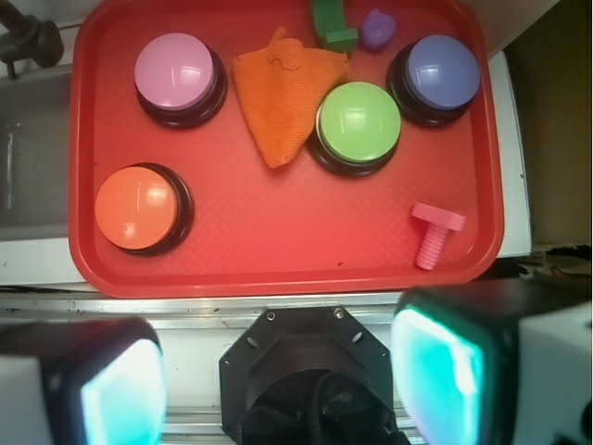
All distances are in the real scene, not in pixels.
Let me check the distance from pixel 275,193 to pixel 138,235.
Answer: 14.3 cm
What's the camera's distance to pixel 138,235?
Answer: 28.3 cm
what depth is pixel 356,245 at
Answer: 32.8 cm
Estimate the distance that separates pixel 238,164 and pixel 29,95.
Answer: 27.7 cm
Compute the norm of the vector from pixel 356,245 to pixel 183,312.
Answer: 19.8 cm
